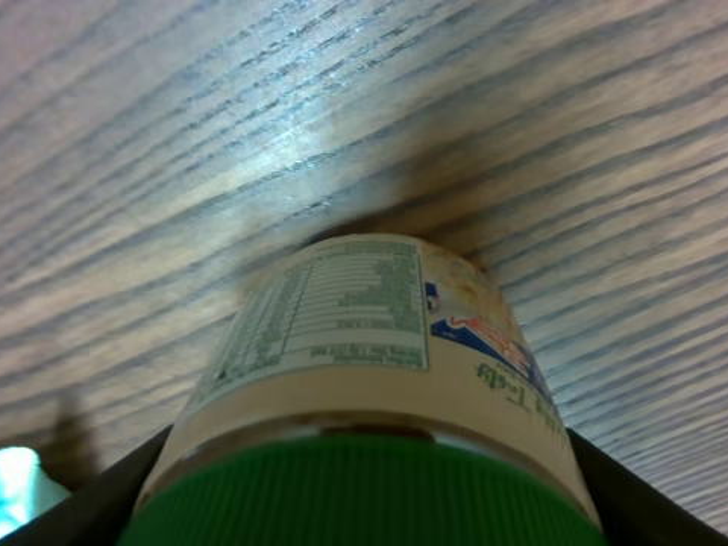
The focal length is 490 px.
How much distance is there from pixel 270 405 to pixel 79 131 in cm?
8.8

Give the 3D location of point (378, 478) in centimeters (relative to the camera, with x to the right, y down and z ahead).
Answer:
(0.2, 2.2, 5.2)

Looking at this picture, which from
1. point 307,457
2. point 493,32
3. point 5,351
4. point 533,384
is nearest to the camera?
point 307,457

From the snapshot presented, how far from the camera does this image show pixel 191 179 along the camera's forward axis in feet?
0.38

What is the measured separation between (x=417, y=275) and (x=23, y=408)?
117mm

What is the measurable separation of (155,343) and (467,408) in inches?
3.67

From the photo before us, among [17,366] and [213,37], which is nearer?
[213,37]

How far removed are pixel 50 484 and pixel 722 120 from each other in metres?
0.19

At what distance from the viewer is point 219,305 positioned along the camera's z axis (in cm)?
12.4

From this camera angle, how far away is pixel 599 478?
7.1 centimetres

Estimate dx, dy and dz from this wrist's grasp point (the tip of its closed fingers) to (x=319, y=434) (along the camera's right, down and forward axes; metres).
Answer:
(-0.007, -0.016, -0.037)

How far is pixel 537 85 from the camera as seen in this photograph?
0.11 metres

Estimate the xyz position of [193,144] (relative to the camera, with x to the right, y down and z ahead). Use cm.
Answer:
(-3.9, -2.9, 11.3)

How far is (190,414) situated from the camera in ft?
0.23

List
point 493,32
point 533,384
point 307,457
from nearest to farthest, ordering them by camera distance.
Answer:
point 307,457 → point 533,384 → point 493,32

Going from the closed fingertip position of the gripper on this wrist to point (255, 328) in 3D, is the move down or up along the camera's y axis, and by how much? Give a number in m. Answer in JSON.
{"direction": "up", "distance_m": 0.025}

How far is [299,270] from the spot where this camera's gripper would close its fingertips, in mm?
38

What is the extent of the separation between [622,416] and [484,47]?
10.0cm

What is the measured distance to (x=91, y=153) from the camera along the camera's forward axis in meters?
0.12

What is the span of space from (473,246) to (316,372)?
0.210 ft

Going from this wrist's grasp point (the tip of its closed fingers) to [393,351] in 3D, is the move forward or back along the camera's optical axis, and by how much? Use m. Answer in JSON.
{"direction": "back", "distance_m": 0.026}

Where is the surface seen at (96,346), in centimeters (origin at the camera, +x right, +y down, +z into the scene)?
(-6.9, 1.9, 12.8)

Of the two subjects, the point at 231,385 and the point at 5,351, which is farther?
the point at 5,351

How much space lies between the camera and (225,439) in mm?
61

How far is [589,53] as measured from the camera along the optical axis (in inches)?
4.12

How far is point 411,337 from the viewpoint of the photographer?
0.07 meters

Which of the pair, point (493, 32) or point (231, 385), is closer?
point (231, 385)
